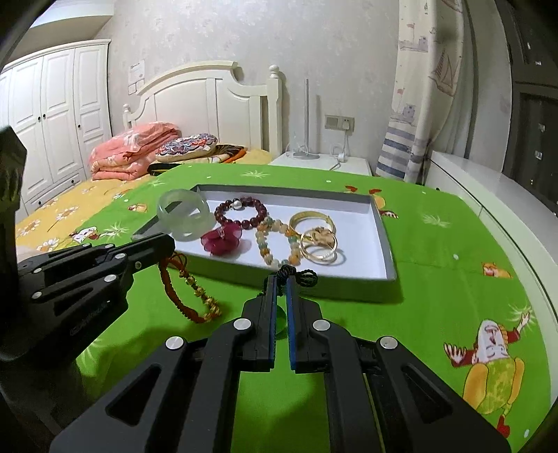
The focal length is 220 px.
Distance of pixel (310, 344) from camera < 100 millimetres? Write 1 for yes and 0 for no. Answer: 1
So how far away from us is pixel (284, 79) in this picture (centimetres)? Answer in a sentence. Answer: Pixel (284, 79) appears at a camera distance of 107.0 centimetres.
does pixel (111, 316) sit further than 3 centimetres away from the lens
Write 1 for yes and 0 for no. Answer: 1
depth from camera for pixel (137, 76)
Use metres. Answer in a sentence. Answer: Pixel (137, 76) sits 1.260 metres from the camera.
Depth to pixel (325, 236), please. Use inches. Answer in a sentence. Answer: The depth of pixel (325, 236) is 9.4 inches.
